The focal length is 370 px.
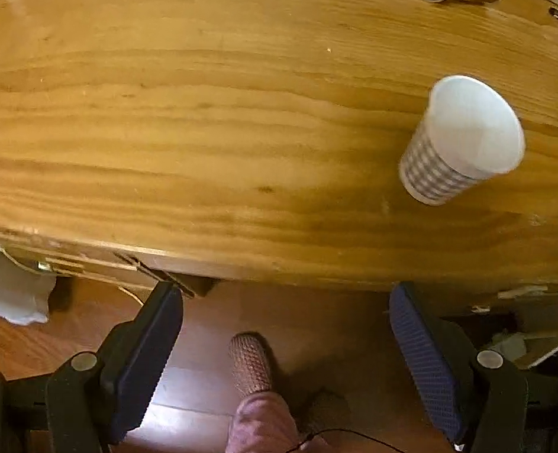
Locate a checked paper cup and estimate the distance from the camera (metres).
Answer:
[460,142], 0.200 metres

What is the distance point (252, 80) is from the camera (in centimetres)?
29.2

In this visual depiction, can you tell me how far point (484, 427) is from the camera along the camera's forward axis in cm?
5.4

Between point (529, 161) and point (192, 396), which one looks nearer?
point (529, 161)

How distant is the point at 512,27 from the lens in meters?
0.354

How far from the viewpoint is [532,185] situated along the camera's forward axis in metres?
0.283

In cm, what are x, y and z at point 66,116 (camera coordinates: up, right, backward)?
(9.2, -18.8, -27.1)

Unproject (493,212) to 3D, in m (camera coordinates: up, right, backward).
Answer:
(0.009, 0.182, -0.272)

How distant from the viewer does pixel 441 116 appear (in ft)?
0.662

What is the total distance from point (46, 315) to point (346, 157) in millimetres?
911

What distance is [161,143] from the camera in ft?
0.883

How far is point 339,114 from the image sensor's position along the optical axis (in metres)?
0.287

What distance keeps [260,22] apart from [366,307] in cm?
81.8

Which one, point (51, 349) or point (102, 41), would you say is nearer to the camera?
point (102, 41)

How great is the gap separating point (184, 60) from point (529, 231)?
346 mm

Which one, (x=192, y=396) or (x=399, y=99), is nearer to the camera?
(x=399, y=99)

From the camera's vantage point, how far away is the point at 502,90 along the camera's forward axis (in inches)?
12.40

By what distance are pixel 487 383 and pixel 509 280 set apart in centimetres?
23.9

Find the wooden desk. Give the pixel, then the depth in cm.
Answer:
(193, 94), 28.3 cm
